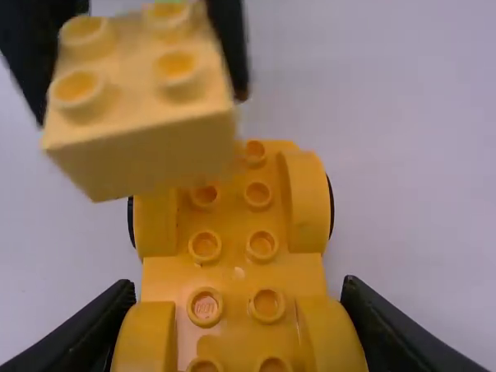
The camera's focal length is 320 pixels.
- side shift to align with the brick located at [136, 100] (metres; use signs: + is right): -0.017
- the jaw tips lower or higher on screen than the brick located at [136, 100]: lower
